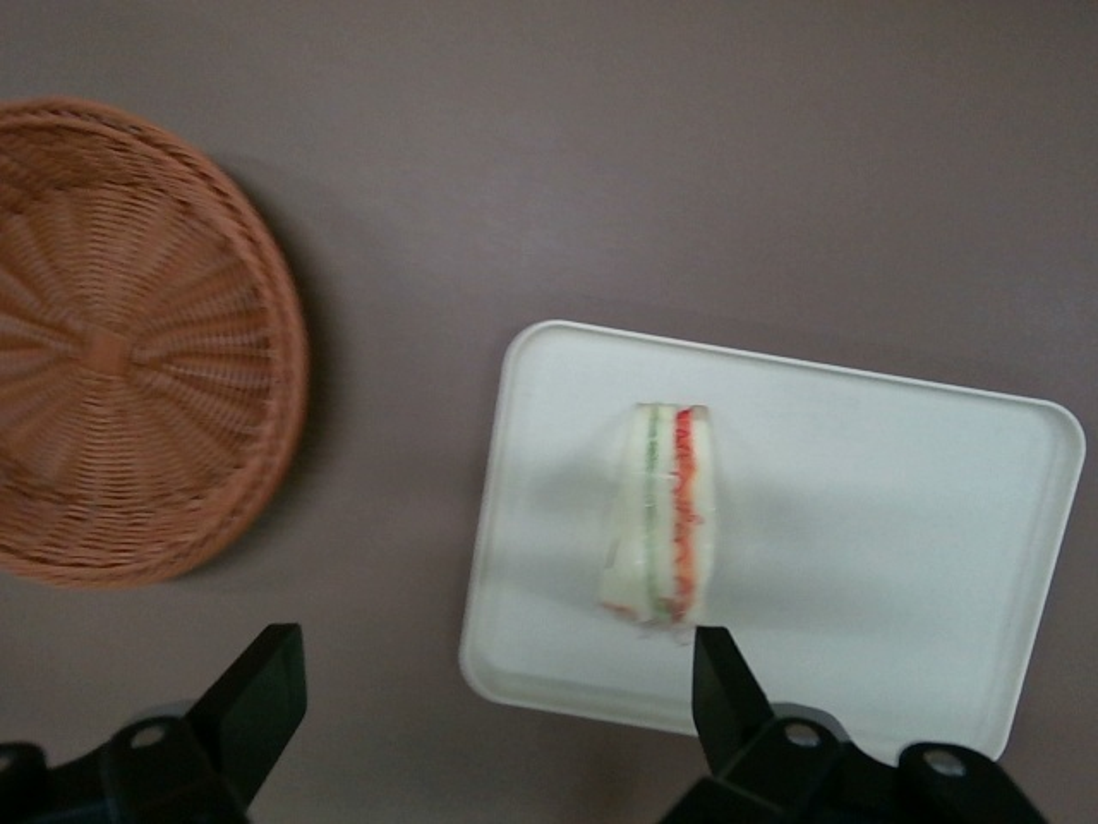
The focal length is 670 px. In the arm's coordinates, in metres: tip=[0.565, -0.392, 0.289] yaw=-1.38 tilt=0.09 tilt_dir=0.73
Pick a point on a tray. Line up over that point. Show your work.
Tray: pixel (891, 565)
Spot straight below the gripper: (552, 460)
Offset right in the image: about 0.228 m
Offset up in the image: about -0.075 m
Image right, in the arm's axes = (cos(yaw), sin(yaw)) = (cos(-1.38), sin(-1.38)) = (0.190, -0.982)
Image up, in the arm's axes = (-sin(yaw), cos(yaw)) = (0.982, 0.190)
Move = offset right * image right + offset up * image up = 0.228 * (0.190, -0.982) + (-0.075) * (0.982, 0.190) = (-0.030, -0.238) m
Target = tip + move = (0.565, -0.392) + (-0.030, -0.238) = (0.535, -0.630) m
Distance to move = sqrt((-0.030)^2 + (-0.238)^2) = 0.240 m
Lined up already (within 0.02 m)? 0.240 >= 0.02, so no
